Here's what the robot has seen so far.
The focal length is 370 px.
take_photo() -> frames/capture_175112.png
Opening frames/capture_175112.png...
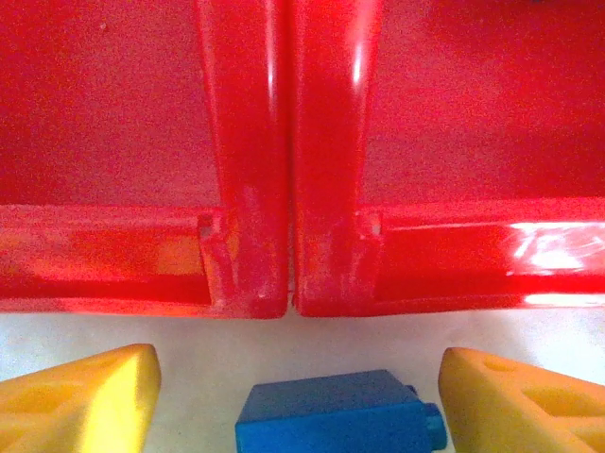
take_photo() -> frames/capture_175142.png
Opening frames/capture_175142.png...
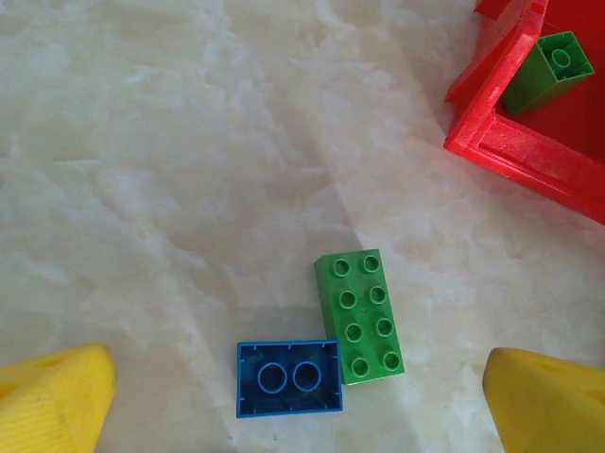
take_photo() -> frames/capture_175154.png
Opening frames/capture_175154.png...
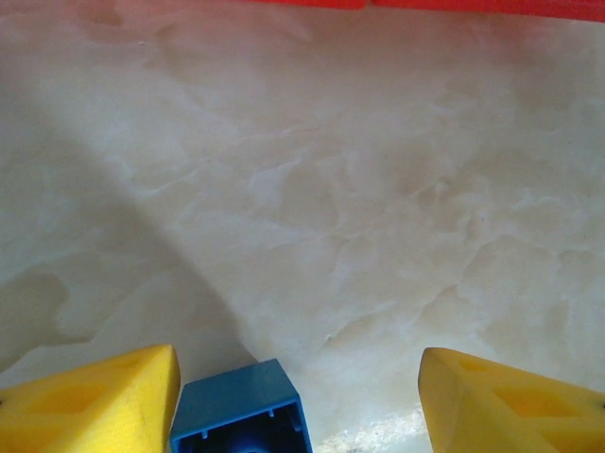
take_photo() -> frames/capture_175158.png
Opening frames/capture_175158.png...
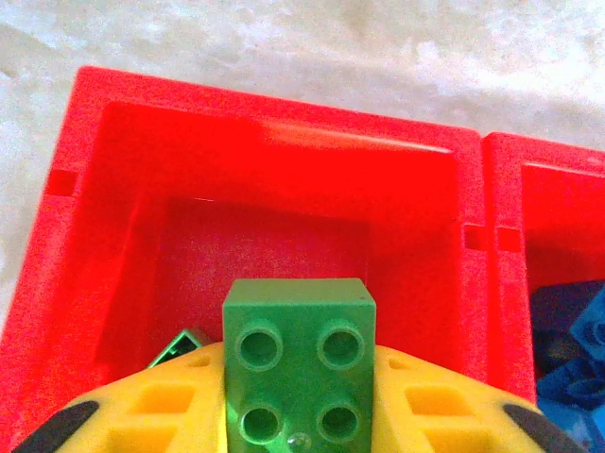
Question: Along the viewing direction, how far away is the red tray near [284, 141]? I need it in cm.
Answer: about 11.3 cm

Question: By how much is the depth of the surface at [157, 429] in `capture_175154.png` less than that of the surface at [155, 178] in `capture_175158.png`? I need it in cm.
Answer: 6.0 cm

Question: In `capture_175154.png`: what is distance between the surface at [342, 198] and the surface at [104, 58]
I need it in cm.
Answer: about 9.9 cm

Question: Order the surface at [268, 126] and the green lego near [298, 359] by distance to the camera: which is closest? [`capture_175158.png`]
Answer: the green lego near [298, 359]

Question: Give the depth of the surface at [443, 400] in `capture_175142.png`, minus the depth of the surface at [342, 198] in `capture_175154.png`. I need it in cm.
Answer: 5.7 cm

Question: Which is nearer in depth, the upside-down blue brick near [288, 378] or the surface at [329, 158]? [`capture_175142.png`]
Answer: the upside-down blue brick near [288, 378]

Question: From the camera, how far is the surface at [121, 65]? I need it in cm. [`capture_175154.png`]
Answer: about 13.1 cm

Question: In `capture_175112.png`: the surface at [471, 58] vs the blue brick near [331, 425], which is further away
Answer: the surface at [471, 58]

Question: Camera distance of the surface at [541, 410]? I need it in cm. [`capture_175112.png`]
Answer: about 6.2 cm

